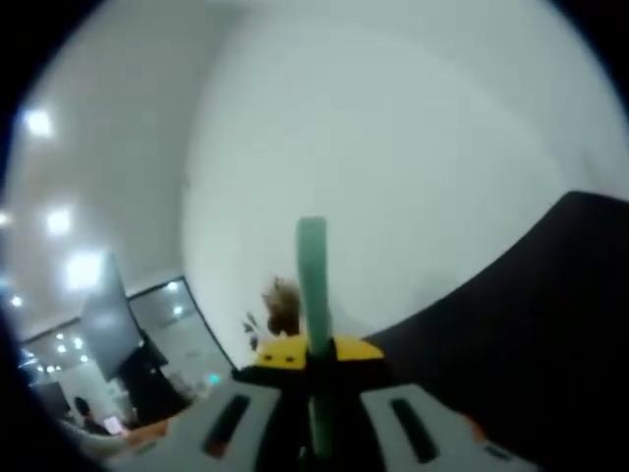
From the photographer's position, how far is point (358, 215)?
21.66 inches

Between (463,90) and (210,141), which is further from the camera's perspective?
(210,141)

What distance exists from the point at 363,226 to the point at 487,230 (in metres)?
0.325

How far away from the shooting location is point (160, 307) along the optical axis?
2028 millimetres

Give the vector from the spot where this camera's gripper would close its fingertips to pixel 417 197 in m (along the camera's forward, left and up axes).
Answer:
(0.311, -0.208, 0.149)

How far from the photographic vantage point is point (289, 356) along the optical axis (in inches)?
3.22

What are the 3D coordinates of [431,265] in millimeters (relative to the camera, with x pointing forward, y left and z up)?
(456, -269, -67)

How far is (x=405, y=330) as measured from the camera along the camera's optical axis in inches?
17.57

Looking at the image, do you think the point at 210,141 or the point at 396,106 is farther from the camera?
the point at 210,141

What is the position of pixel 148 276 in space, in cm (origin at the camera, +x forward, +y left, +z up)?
(187.5, 217.4, -49.0)

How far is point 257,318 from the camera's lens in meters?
1.128

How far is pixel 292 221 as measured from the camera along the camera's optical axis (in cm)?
71.2

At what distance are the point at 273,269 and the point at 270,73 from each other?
82.0cm

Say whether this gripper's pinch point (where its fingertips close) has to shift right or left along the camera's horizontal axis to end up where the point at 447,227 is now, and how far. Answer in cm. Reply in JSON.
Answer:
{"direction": "right", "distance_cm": 27.4}

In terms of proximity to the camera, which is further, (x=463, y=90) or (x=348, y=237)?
(x=348, y=237)

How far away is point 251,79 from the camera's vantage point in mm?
667

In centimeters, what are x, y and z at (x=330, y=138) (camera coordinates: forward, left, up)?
(53.3, -2.3, 27.9)

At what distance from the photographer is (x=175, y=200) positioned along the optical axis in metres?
1.587

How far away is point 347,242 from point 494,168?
0.440 m

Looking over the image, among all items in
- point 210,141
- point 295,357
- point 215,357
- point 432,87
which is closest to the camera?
point 295,357

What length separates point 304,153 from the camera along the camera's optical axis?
0.604 metres

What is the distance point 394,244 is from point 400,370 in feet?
1.011

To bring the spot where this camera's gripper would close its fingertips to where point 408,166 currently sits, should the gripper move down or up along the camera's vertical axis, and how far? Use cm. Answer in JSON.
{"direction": "up", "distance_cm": 22.0}

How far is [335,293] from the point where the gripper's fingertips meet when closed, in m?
0.567

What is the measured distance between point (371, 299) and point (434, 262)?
0.229m

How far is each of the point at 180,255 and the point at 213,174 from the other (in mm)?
1673

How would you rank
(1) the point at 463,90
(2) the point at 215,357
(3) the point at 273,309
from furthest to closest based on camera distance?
1. (2) the point at 215,357
2. (3) the point at 273,309
3. (1) the point at 463,90
